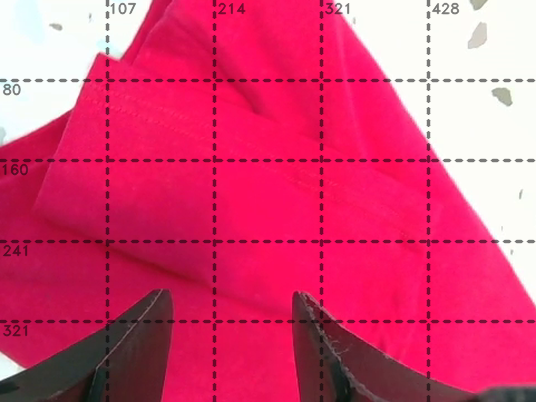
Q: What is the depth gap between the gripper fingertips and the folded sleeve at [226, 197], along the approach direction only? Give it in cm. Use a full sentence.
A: The approach-axis offset between the TCP and the folded sleeve at [226, 197] is 6.3 cm.
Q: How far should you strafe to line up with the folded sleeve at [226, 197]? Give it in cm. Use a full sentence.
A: Measured left/right from the fingertips, the folded sleeve at [226, 197] sits 0.4 cm to the left.
